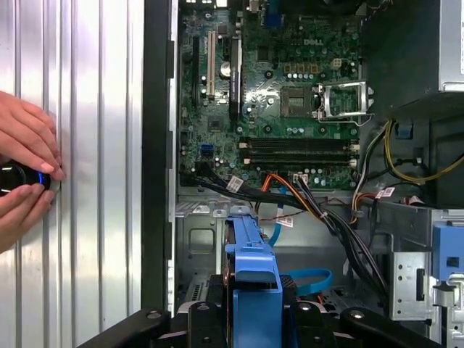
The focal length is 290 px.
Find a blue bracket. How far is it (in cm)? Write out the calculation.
Pixel: (258, 304)
Opposite edges: (235, 283), (279, 280)
Size in the image = sqrt((279 - 235)**2 + (283 - 280)**2) = 44 px
Physical size ~ 2.0 cm
Distance from the camera = focal length * physical size / size in the image = 290 * 2.0 / 44 = 13.2 cm
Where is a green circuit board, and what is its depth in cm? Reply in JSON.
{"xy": [303, 54], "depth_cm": 39.6}
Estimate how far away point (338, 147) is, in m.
0.39
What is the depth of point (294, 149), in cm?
38.9
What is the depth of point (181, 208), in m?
0.29
